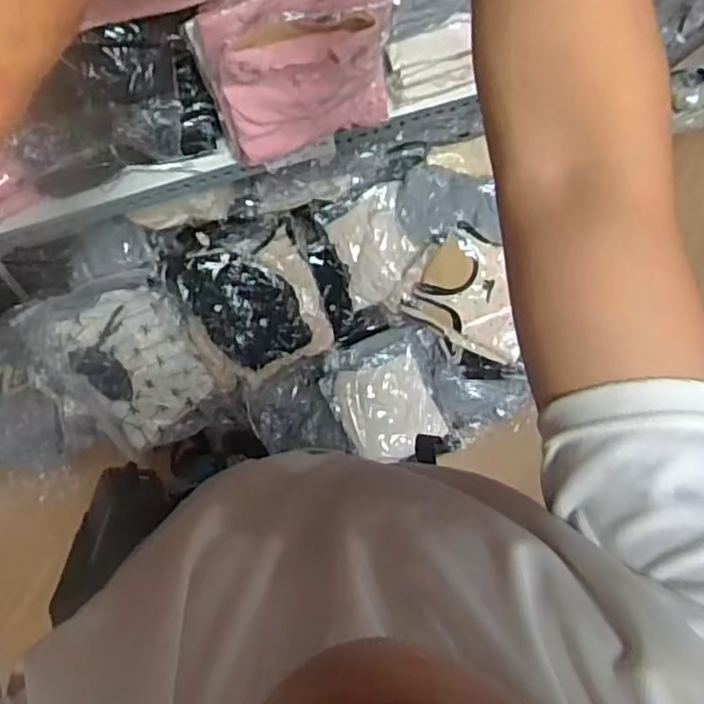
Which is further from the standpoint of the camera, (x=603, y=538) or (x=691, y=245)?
(x=691, y=245)

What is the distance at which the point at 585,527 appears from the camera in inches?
11.44

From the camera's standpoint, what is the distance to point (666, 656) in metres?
0.232

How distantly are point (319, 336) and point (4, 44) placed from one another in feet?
3.413

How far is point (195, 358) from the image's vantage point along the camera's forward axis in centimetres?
127.0

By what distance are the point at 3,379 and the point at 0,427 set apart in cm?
9.0

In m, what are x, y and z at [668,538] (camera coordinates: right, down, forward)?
(0.127, 0.075, 0.262)

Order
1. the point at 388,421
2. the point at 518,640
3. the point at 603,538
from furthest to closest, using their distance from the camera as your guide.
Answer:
1. the point at 388,421
2. the point at 603,538
3. the point at 518,640

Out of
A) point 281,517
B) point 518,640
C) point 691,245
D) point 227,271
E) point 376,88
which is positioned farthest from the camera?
point 691,245

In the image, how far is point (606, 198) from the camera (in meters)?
0.296

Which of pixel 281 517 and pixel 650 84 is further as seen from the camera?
pixel 281 517

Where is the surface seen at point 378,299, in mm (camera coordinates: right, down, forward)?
(56, -112, 1378)

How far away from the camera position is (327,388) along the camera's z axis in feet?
4.486

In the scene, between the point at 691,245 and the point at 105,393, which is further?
the point at 691,245

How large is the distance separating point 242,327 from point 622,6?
97.9 cm

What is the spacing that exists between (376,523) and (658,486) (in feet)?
0.455

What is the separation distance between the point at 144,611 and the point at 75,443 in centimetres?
100.8

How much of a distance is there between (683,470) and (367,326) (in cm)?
114.6

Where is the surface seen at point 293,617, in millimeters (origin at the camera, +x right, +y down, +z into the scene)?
(-25, 116, 284)

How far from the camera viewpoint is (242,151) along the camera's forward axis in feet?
2.707

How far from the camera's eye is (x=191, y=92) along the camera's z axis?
2.545ft

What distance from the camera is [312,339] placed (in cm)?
128.2

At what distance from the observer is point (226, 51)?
66.3 centimetres
